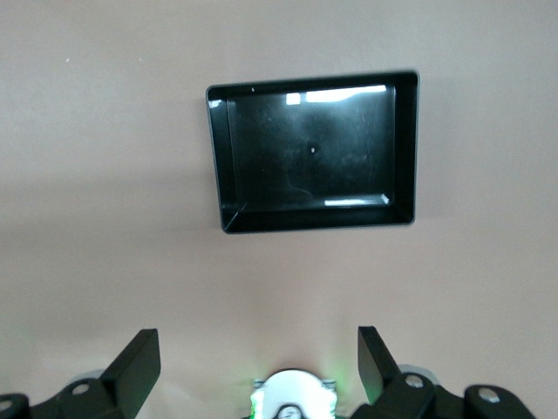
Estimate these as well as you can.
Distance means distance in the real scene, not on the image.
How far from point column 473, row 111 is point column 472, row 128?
Around 30 millimetres.
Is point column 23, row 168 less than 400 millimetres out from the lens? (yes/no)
No.
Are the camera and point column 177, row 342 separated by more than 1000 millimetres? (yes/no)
No.
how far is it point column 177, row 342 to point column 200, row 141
Around 457 millimetres.
